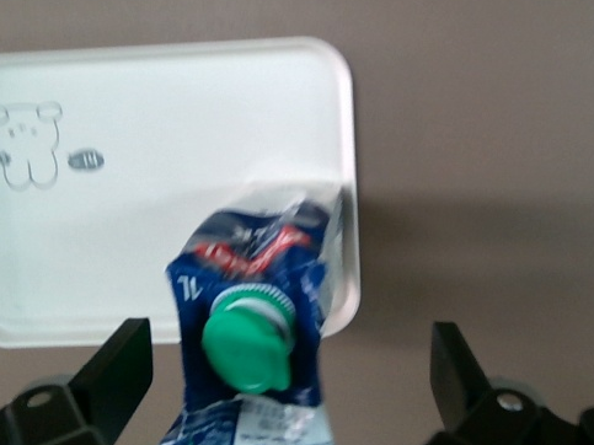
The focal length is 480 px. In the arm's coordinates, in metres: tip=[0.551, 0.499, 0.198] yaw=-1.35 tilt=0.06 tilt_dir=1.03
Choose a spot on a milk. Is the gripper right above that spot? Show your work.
Milk: at (255, 336)
Going straight down, the gripper lands at: (298, 324)
Gap right in the image ≈ -0.013 m
Gap up in the image ≈ 0.000 m
Image right, in the arm's axes = (cos(yaw), sin(yaw)) = (cos(-1.35), sin(-1.35)) = (0.219, -0.976)
Image up, in the arm's axes = (-sin(yaw), cos(yaw)) = (0.976, 0.219)
Move = gap right * image right + gap up * image up = -0.013 * (0.219, -0.976) + 0.000 * (0.976, 0.219) = (-0.003, 0.013) m
Goal = tip + move = (0.551, 0.499) + (-0.003, 0.013) = (0.548, 0.512) m
Distance to move = sqrt((-0.003)^2 + 0.013^2) = 0.013 m
Lined up (within 0.02 m)? 0.013 < 0.02, so yes
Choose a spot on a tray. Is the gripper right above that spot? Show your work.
Tray: at (142, 183)
Going straight down, the gripper lands at: (298, 324)
Gap right in the image ≈ -0.137 m
Gap up in the image ≈ 0.030 m
Image right, in the arm's axes = (cos(yaw), sin(yaw)) = (cos(-1.35), sin(-1.35)) = (0.219, -0.976)
Image up, in the arm's axes = (-sin(yaw), cos(yaw)) = (0.976, 0.219)
Move = gap right * image right + gap up * image up = -0.137 * (0.219, -0.976) + 0.030 * (0.976, 0.219) = (-0.001, 0.140) m
Goal = tip + move = (0.551, 0.499) + (-0.001, 0.140) = (0.550, 0.639) m
Distance to move = sqrt((-0.001)^2 + 0.140^2) = 0.140 m
Lined up (within 0.02 m)? 0.140 >= 0.02, so no
